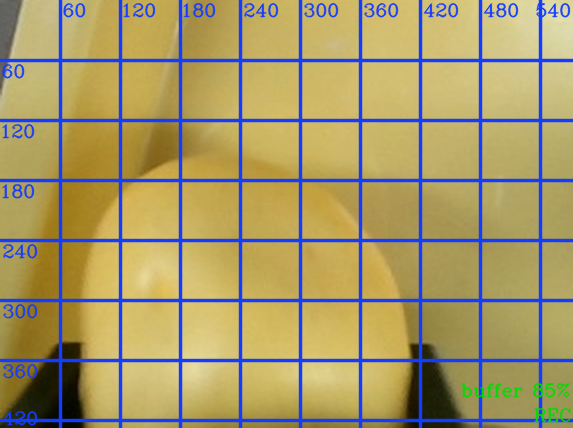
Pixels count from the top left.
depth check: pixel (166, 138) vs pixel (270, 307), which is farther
Pixel (166, 138)
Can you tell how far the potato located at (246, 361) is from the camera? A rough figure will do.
~5 inches
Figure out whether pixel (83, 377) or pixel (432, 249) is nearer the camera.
Pixel (83, 377)
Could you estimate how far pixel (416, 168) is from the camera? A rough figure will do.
~7 inches
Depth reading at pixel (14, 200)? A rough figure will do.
~7 inches
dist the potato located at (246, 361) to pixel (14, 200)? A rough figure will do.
~3 inches
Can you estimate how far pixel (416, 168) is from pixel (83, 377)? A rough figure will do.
~3 inches
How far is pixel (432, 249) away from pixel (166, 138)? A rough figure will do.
~3 inches
